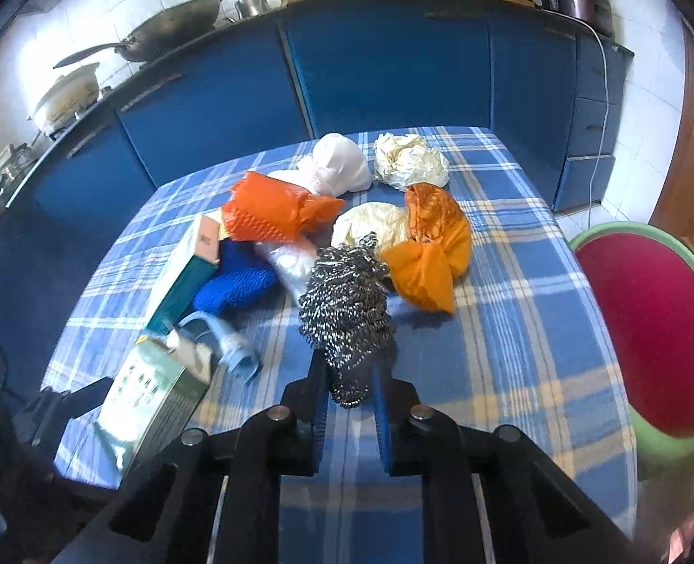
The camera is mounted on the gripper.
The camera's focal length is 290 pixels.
At what distance from the camera does the steel wool scourer at pixel column 346, row 303 appear? No need to be exact.
5 inches.
For the log: distance between the point at column 566, row 418 and the point at column 442, row 370? No need to be exact.
3 inches.
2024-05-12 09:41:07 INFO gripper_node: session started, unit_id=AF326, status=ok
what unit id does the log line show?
AF326
The steel wool scourer at pixel column 346, row 303 is how far from the orange plastic bag at pixel column 432, row 252? No need to be exact.
2 inches.
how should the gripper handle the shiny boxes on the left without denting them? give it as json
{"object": "shiny box", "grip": "across two opposite flat sides", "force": "light", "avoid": "squeezing the corners or crushing the sides"}
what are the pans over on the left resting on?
the pans are up on top of the kitchen counter and stove area, above the cabinets.
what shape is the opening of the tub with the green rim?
round
I'd like to know how much farther the point at column 406, row 141 is than the orange plastic bag at pixel column 432, row 252 from where the camera is. No need to be exact.
3 inches.
